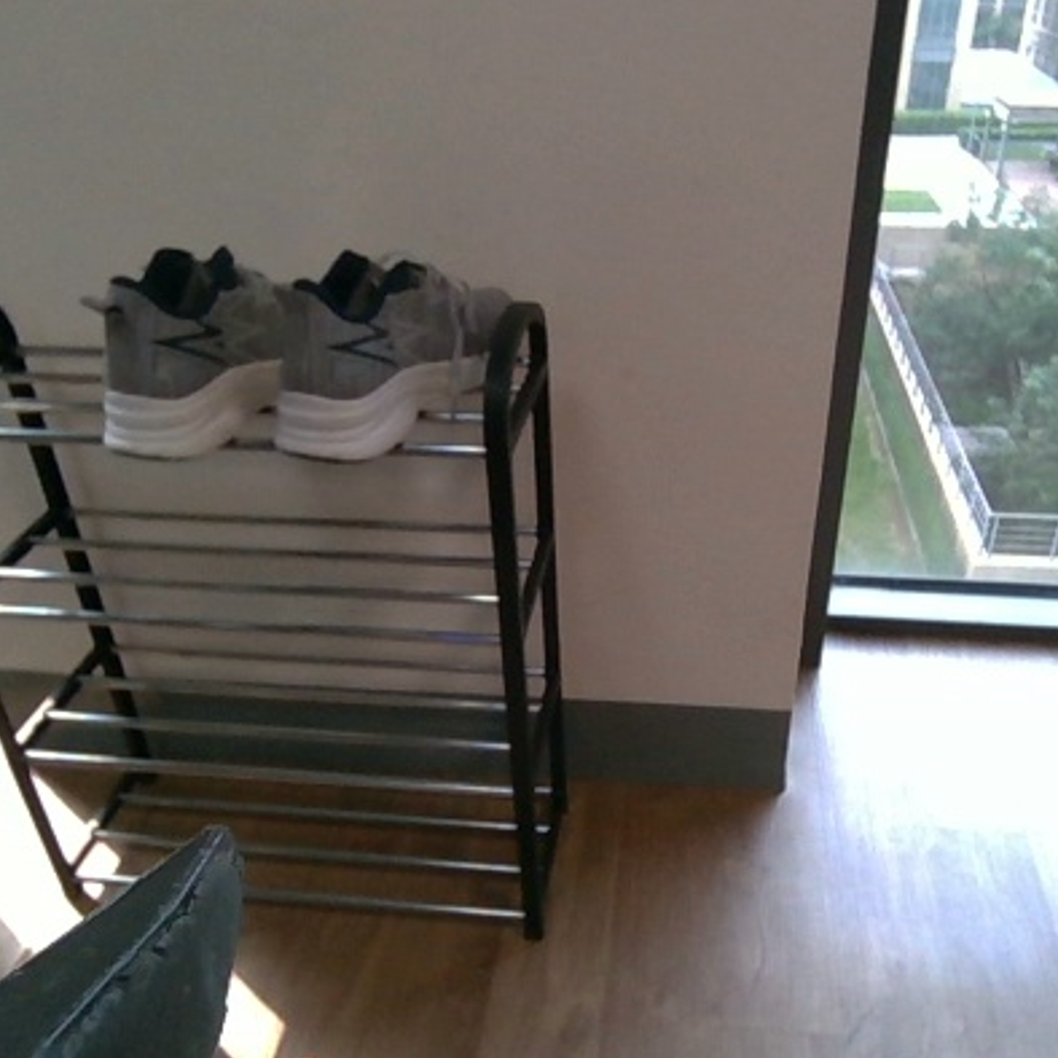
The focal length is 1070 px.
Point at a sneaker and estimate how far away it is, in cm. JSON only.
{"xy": [379, 345], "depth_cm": 69.2}
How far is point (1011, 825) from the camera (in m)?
1.143
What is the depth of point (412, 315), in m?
0.697
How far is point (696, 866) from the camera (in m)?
1.094
